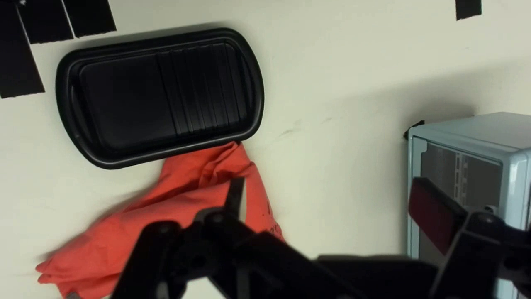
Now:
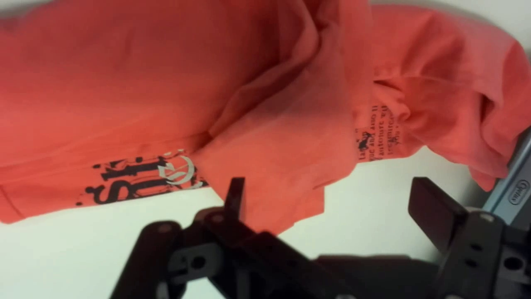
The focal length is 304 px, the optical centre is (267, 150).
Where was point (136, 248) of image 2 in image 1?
on the gripper
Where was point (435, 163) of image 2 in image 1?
[375, 201]
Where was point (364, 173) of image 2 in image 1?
[335, 215]
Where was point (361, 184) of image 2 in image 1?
[337, 221]
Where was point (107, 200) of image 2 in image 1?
hidden
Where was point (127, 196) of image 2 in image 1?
hidden
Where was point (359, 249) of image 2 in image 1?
hidden
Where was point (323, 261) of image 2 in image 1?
on the gripper
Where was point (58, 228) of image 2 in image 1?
hidden
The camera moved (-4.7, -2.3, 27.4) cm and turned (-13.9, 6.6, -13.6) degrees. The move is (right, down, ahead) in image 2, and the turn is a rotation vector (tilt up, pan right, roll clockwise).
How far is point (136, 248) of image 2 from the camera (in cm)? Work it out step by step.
Match in image 1: it moves with the camera, so can't triangulate
Depth by eye ≈ 9.8 cm
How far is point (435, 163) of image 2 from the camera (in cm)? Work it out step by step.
Match in image 1: (375, 201)
Lens distortion: small
Corrected for the turn = (375, 201) rotated by (13.9, -6.6, 13.6) degrees = (330, 146)
Parallax in x = 330 - 435 = -105 px
Pixels from centre = 330 - 267 = 63 px
Depth = (focal length × move right - pixels from centre × move ahead) / parallax = (304 × (-4.7) - 63 × 27.4) / (-105) = (-1428.8 - 1726.2) / (-105) = -3155 / (-105) = 30.0 cm
